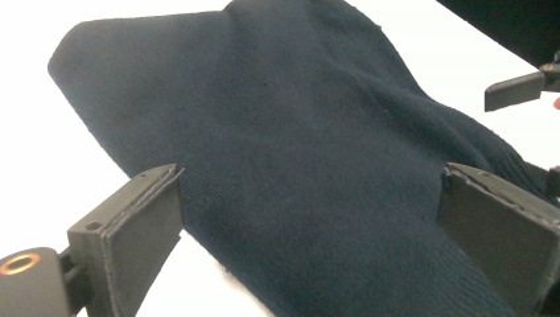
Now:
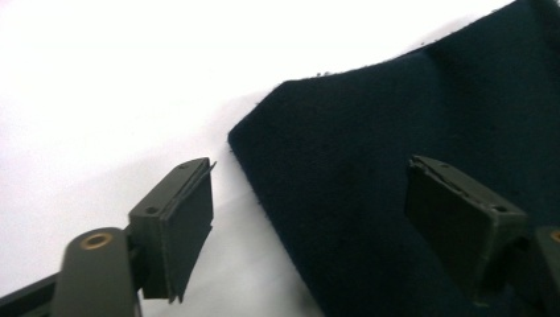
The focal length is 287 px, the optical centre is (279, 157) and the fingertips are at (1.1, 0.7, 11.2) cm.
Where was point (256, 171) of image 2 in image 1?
[80, 102]
